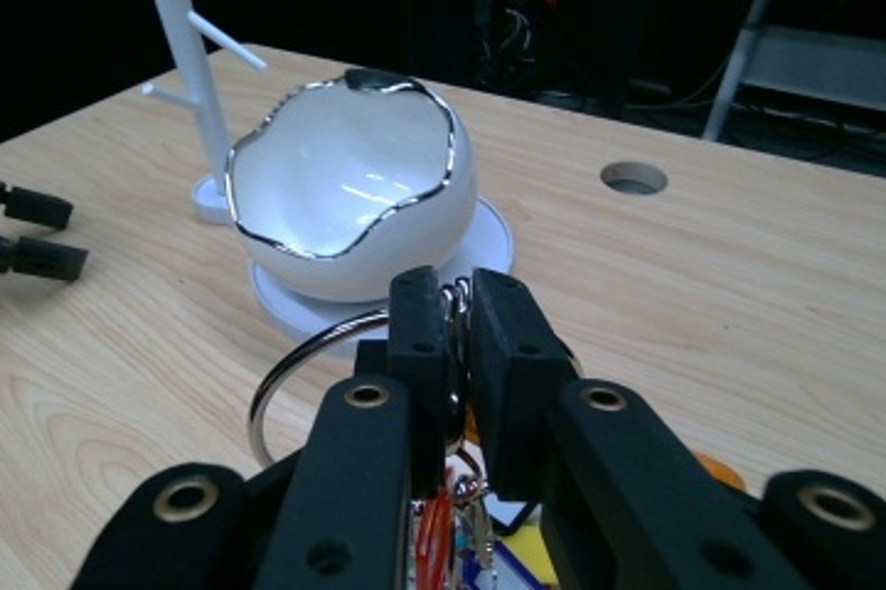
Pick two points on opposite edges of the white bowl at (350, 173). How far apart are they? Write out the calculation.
Real size ≈ 12.5 cm
Edge pixels: (246, 246), (462, 124)
Size in the image = sqrt((462 - 246)^2 + (246 - 124)^2) = 248 px
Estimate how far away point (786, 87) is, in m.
1.40
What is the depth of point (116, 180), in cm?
46.0
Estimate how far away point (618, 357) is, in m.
0.29
